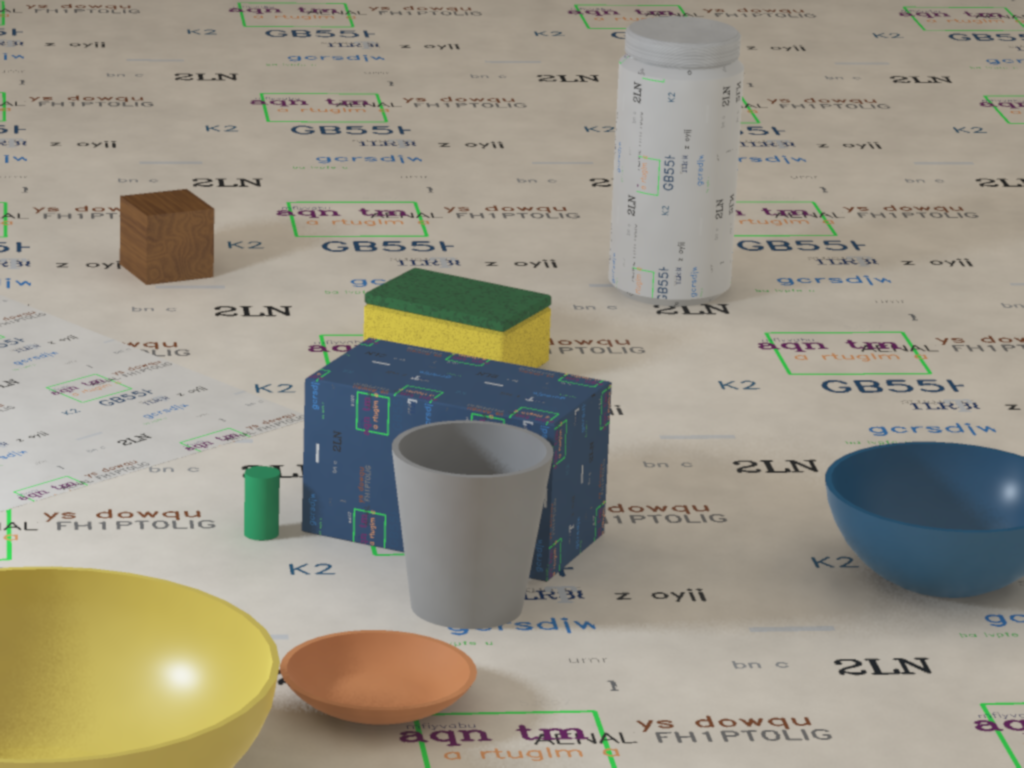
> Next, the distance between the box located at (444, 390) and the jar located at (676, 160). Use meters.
roughly 0.39 m
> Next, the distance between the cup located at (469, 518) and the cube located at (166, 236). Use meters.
roughly 0.52 m
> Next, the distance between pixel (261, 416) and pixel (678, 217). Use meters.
roughly 0.30 m
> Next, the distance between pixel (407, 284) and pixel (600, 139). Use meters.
roughly 0.45 m
